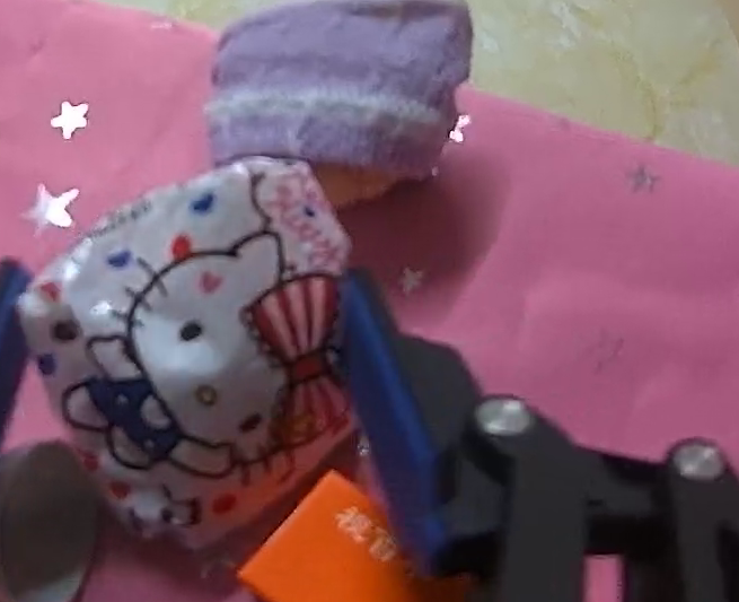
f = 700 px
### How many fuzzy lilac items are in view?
Just one.

### How far away from the viewer does the orange box located at (352, 582) sit? Say it as you would aloud.
four inches

### How far off is the cartoon cat located at (194, 356) from whoever took this picture? Say it as you would aloud.
four inches

### how far is the orange box located at (352, 582) from pixel (413, 494) in real life
Say it as you would aloud.
one inch

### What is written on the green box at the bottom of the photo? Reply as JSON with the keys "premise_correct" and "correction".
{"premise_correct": false, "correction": "The box at the bottom is orange, not green; it has pale characters printed on it."}

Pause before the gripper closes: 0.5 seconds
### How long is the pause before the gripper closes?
0.5 seconds

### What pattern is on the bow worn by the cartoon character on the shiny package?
The bow has red and white stripes.

